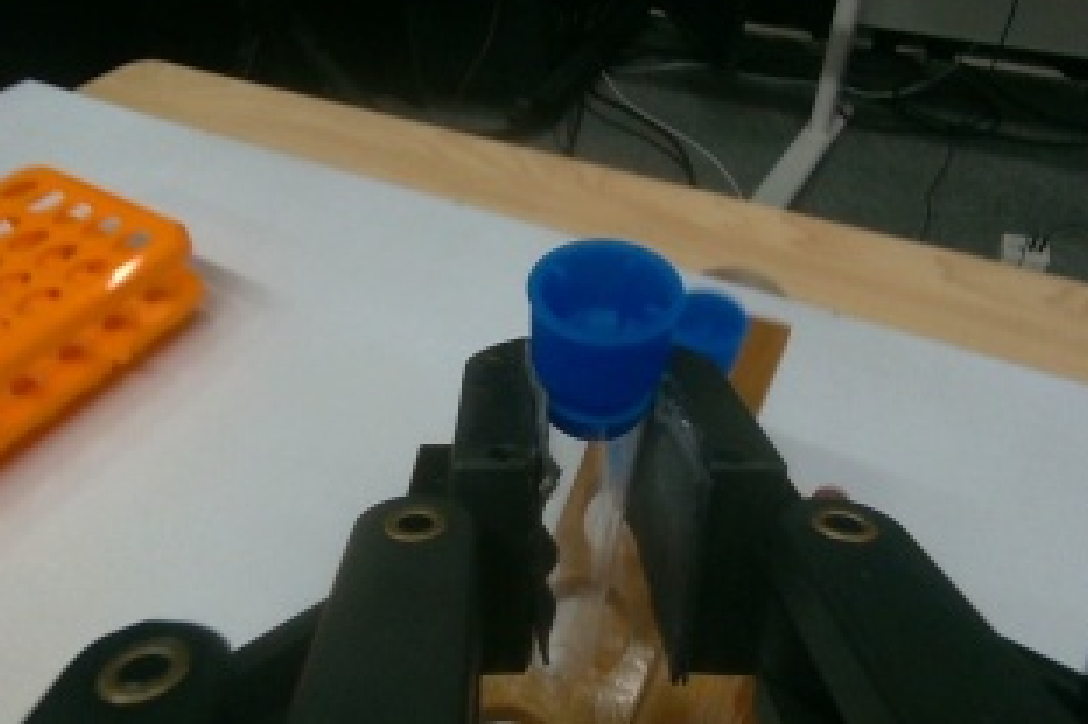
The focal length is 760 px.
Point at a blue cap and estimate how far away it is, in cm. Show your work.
Pixel: (606, 292)
Opposite edges: (606, 243), (606, 435)
Size in the image = 435 - 243 = 192 px
True size: about 1.9 cm
Distance = focal length * true size / size in the image = 760 * 1.9 / 192 = 7.5 cm
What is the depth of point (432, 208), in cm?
41.5
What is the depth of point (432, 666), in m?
0.05
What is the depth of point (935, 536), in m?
0.25
